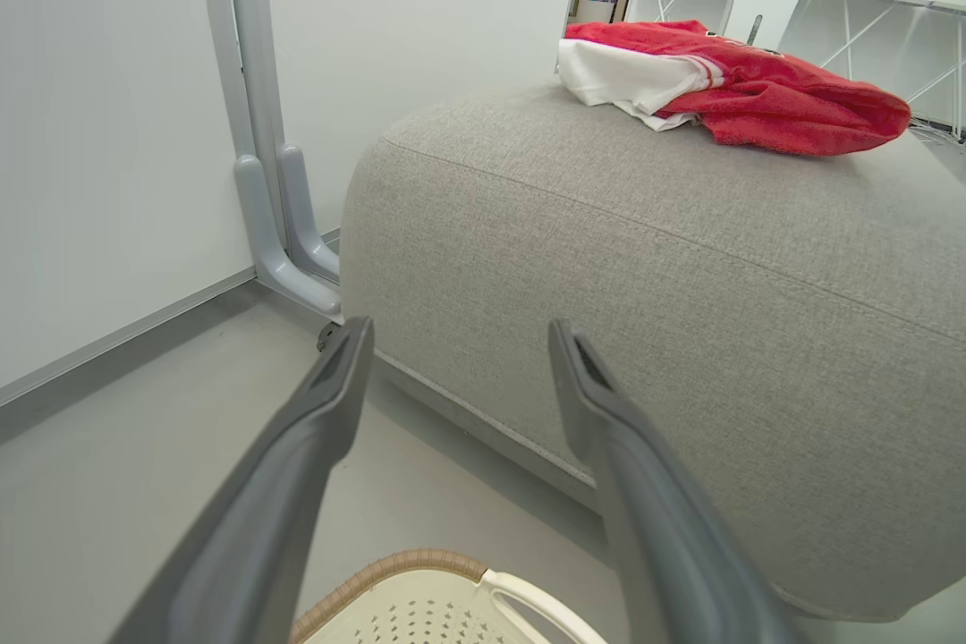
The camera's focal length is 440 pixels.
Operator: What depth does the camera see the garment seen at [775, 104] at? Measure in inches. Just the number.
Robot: 12.2
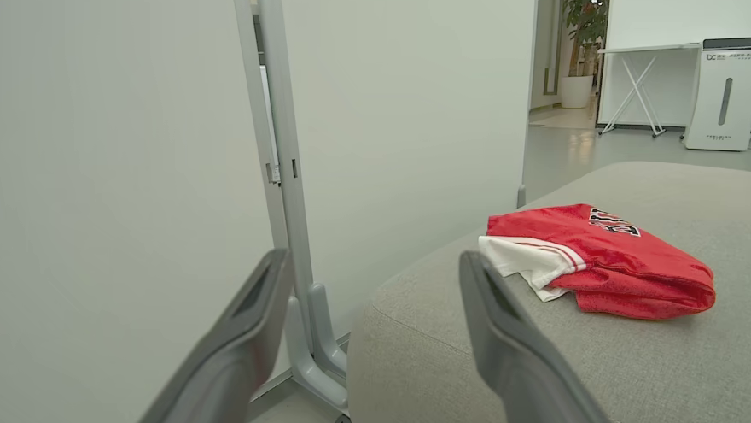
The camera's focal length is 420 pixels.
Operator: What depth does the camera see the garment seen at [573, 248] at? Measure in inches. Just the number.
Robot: 20.2
